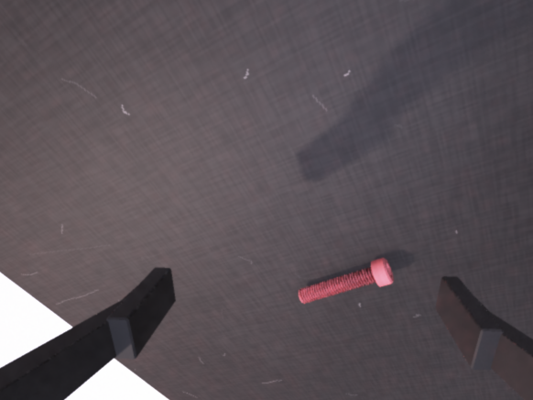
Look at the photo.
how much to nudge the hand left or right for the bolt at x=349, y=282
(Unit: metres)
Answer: Right 0.025 metres
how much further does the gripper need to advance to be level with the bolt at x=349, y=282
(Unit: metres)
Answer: Roughly 0.051 metres
